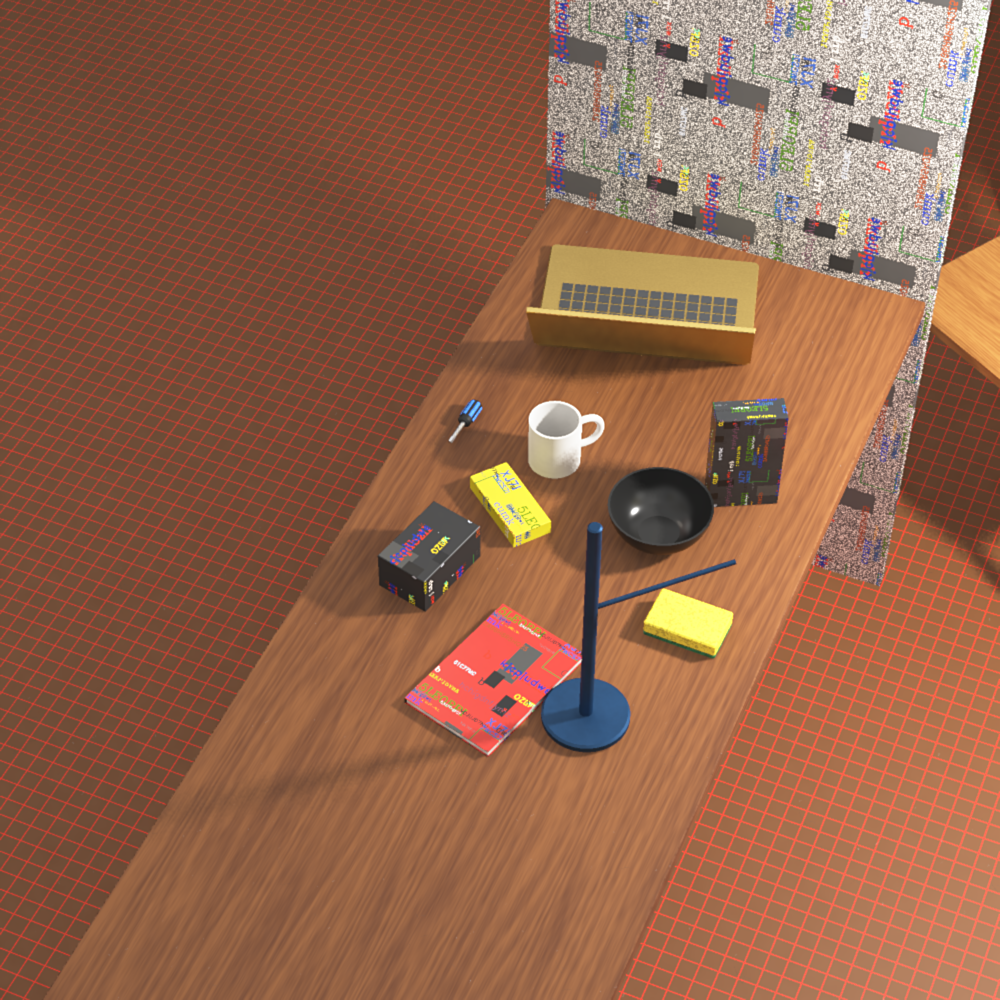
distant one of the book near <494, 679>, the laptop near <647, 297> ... laptop
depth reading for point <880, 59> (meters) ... 3.3
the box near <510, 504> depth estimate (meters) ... 3.3
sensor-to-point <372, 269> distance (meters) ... 4.6
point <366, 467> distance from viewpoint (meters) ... 4.2
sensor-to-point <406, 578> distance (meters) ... 3.1
